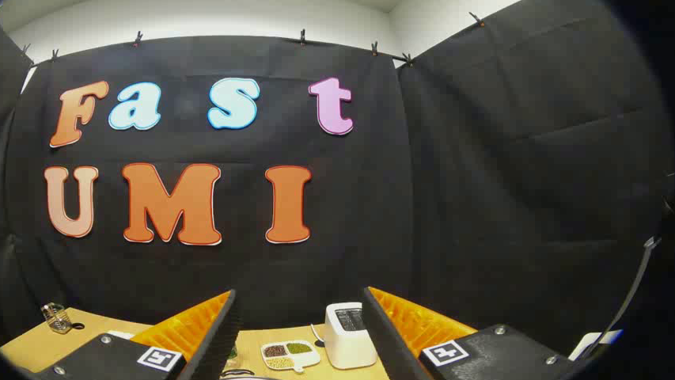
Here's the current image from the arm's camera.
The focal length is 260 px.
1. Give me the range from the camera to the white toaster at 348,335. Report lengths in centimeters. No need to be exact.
49cm.
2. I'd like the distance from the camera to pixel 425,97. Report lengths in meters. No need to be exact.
1.05m.
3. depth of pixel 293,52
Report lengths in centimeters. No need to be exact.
96cm.
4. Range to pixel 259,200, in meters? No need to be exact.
0.85m.
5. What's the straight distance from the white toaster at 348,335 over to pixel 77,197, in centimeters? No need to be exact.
100cm.
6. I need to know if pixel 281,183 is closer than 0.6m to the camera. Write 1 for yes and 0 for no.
0
